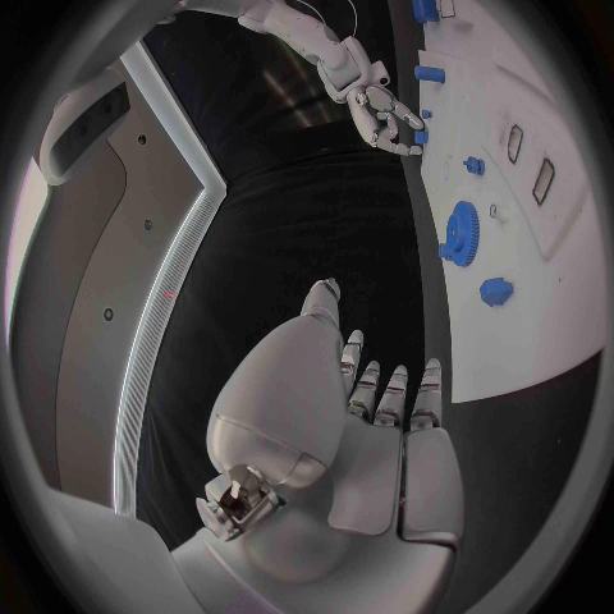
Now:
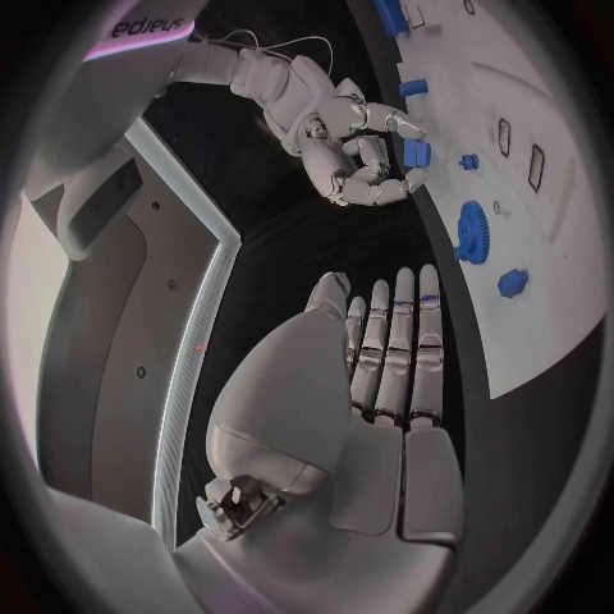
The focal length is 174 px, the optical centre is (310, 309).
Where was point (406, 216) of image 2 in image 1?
[396, 205]
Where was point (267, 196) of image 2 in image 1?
[260, 151]
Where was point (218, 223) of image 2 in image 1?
[205, 168]
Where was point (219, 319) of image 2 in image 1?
[193, 268]
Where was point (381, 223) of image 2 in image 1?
[371, 205]
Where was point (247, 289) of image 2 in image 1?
[225, 242]
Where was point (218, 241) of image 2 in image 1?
[202, 187]
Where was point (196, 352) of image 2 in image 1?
[166, 299]
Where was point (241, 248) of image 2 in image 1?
[225, 200]
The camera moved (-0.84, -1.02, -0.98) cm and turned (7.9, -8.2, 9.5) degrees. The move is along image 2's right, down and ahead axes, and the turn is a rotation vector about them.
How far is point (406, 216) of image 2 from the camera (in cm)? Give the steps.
Same point in image 1: (396, 205)
Lens distortion: too large to triangulate
Estimated depth: about 71.1 cm
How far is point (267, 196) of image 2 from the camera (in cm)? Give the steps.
Same point in image 1: (260, 151)
Lens distortion: too large to triangulate
Estimated depth: about 147.6 cm
